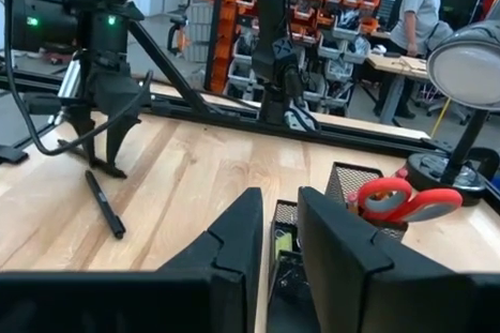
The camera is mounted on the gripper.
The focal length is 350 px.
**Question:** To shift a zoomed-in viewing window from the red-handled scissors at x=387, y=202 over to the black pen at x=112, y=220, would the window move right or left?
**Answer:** left

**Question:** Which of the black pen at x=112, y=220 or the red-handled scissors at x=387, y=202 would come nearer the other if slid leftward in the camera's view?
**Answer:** the red-handled scissors

